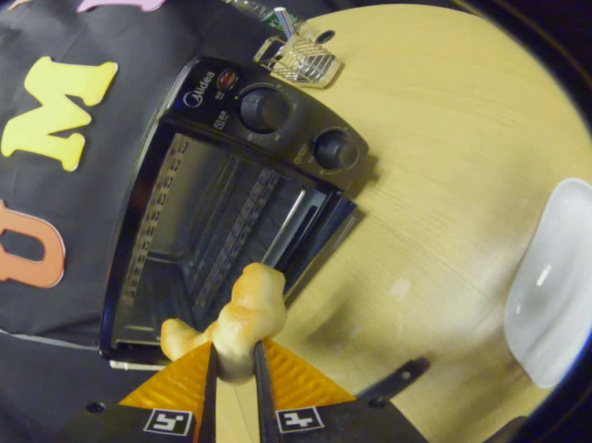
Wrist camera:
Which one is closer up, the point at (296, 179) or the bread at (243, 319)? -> That would be the bread at (243, 319).
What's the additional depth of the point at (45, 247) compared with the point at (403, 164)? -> It's 24 cm deeper.
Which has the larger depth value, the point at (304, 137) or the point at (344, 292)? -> Farther: the point at (344, 292)
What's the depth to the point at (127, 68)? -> 43 cm from the camera.
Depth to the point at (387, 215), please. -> I'd say 23 cm.
